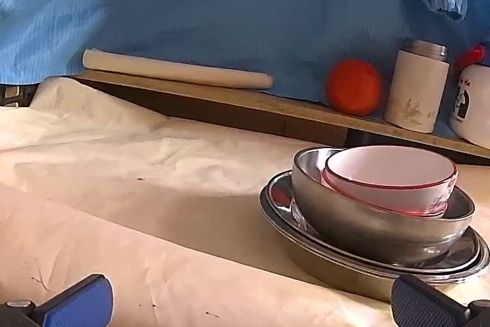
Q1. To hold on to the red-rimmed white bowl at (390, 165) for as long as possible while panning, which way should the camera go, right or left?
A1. right

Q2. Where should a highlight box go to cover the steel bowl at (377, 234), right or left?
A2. right

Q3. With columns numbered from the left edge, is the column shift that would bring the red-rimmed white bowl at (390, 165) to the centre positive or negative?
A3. negative

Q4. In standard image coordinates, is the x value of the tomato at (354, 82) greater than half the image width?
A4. yes

